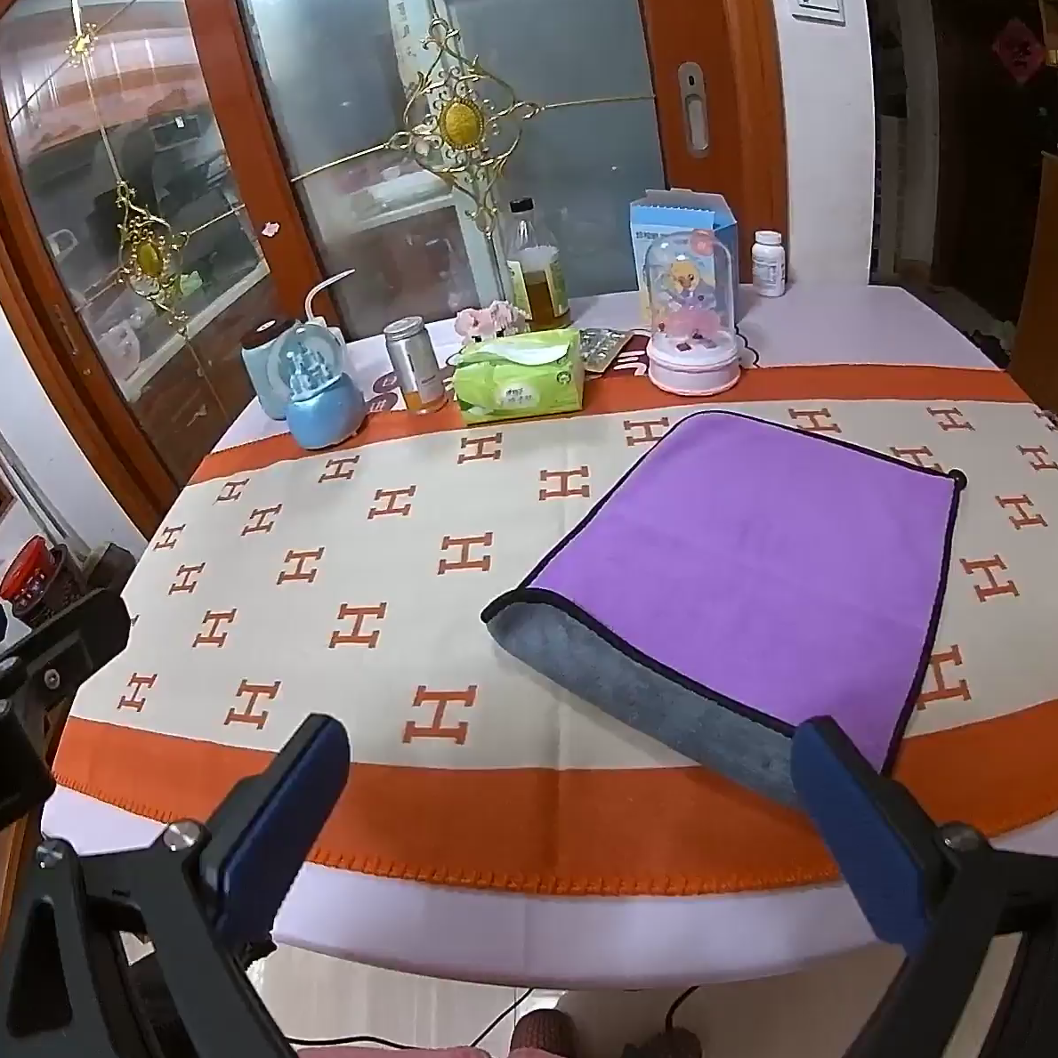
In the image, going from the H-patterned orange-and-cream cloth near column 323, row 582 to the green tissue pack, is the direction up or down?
up
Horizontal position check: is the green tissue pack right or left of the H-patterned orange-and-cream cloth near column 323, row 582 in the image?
right
